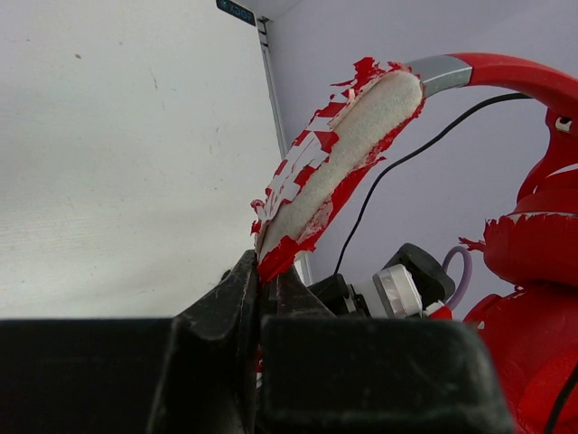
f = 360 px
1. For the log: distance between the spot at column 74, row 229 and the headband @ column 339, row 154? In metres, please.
Approx. 0.426m
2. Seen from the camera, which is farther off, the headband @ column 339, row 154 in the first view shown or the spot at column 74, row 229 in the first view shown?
The spot at column 74, row 229 in the first view shown
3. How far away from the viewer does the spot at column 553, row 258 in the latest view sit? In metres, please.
Approx. 0.136m
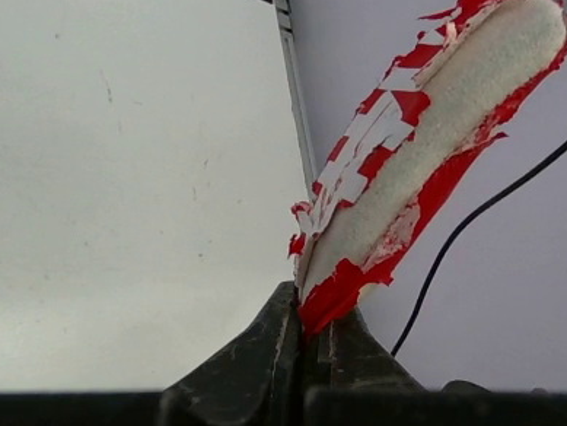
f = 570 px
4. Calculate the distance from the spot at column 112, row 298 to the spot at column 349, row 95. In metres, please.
Approx. 0.454m
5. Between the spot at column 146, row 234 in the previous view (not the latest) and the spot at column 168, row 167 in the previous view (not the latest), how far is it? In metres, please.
Approx. 0.112m
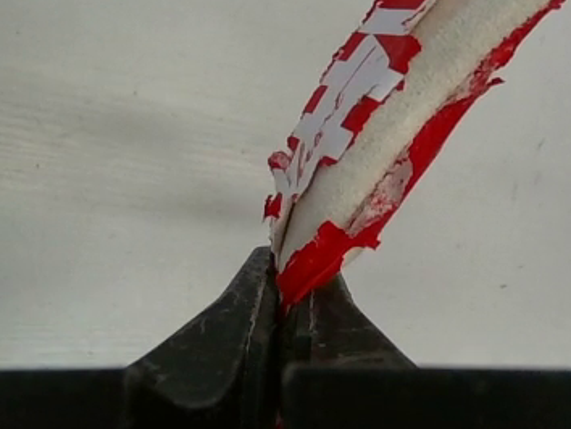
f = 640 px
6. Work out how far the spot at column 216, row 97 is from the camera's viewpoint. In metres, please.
Approx. 0.344m
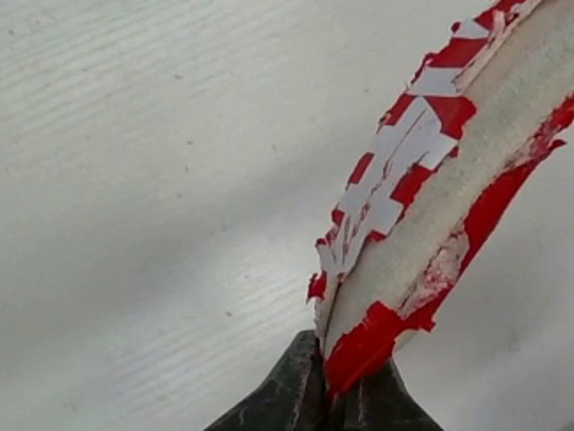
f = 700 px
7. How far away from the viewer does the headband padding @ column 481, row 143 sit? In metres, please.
Approx. 0.100m
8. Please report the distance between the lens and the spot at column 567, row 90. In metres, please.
Approx. 0.098m
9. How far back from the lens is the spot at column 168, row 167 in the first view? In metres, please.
Approx. 0.545m
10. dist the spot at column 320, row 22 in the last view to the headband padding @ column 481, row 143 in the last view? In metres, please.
Approx. 0.189m
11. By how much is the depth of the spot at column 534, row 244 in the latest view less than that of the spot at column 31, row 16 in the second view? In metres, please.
0.254m
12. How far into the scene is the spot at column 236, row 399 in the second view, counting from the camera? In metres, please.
Approx. 0.078m
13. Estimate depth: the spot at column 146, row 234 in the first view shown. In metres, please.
Approx. 0.499m
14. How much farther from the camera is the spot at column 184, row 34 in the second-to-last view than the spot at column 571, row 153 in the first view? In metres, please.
0.197m
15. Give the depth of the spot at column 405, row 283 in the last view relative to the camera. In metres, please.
Approx. 0.105m
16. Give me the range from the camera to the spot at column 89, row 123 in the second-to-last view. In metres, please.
Approx. 0.318m
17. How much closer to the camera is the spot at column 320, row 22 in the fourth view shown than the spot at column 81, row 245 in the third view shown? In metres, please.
0.042m
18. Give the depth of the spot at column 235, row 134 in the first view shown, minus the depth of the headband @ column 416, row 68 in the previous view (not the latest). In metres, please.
0.566m
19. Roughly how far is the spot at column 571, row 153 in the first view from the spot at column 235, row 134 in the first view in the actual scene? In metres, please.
Approx. 0.580m
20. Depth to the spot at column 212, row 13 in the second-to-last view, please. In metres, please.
Approx. 0.340m
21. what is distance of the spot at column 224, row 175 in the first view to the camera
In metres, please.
Approx. 0.627m
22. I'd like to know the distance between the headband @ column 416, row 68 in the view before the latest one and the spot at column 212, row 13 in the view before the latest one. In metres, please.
Approx. 0.263m
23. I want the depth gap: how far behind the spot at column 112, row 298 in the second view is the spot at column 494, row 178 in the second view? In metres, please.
Approx. 0.127m
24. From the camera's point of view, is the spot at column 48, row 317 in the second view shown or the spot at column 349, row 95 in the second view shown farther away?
The spot at column 349, row 95 in the second view shown
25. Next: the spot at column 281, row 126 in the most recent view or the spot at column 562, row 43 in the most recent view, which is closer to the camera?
The spot at column 562, row 43 in the most recent view
